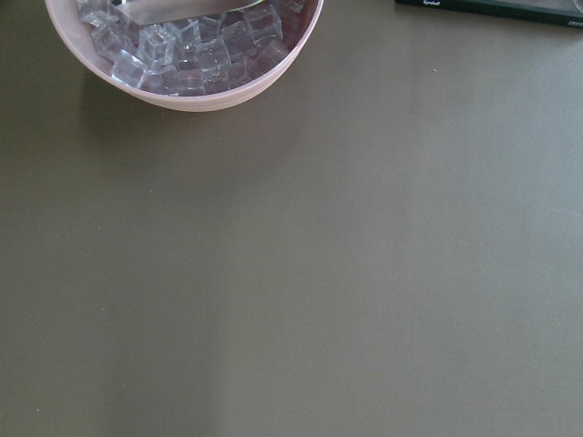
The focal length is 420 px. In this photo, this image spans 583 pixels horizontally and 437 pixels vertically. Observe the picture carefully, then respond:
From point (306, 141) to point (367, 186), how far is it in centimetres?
6.9

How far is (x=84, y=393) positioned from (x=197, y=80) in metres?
0.274

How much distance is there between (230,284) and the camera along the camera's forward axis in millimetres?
368

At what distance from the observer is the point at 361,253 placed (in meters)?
0.378

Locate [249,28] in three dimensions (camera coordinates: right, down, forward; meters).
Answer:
(-0.034, -0.147, 0.329)

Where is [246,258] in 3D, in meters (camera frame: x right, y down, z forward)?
(-0.041, 0.036, 0.371)

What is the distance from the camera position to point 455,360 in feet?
1.219

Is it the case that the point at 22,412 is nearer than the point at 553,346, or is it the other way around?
the point at 22,412

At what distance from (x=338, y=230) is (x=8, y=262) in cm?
28.6

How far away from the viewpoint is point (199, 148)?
1.248ft

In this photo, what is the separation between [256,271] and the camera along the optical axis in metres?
0.370

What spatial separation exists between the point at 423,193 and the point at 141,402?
30.6 centimetres

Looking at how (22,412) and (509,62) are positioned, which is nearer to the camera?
(22,412)

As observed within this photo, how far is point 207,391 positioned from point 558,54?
45.8 cm

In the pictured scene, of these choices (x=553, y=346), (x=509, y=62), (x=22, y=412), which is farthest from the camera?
(x=509, y=62)

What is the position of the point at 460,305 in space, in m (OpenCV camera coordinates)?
(0.150, 0.079, 0.377)

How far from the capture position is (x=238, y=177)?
0.379 m

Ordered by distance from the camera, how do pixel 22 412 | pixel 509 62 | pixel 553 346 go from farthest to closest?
pixel 509 62 > pixel 553 346 > pixel 22 412

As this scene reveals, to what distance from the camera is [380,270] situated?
0.377 m

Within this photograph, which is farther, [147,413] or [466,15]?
[466,15]

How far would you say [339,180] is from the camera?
384mm

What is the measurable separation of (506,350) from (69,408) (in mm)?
379

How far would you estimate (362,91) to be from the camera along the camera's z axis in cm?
39.5
